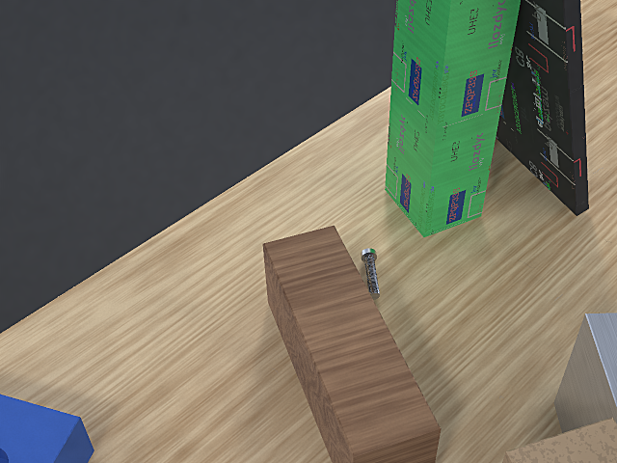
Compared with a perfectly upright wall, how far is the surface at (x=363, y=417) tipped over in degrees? 90 deg
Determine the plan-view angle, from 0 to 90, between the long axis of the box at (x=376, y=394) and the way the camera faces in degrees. 18 deg
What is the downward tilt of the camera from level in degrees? 45 deg
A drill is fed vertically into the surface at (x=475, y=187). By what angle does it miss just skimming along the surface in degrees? 0 deg
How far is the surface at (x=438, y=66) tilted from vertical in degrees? 0 deg
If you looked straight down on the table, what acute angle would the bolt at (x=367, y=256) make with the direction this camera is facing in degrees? 2 deg
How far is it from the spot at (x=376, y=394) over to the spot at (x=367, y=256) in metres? 0.13 metres
